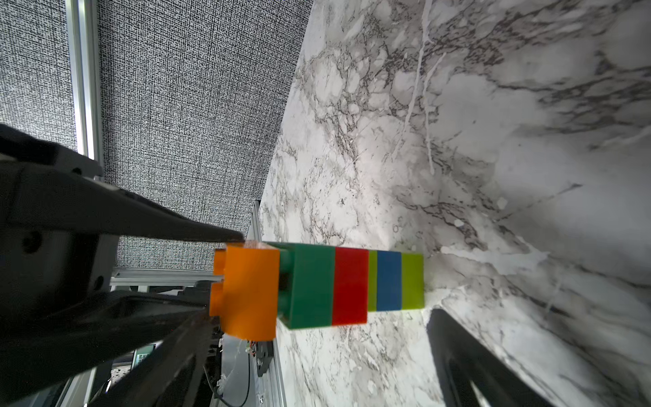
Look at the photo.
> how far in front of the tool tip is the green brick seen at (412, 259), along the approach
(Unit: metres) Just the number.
0.050
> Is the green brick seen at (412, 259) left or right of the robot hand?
right
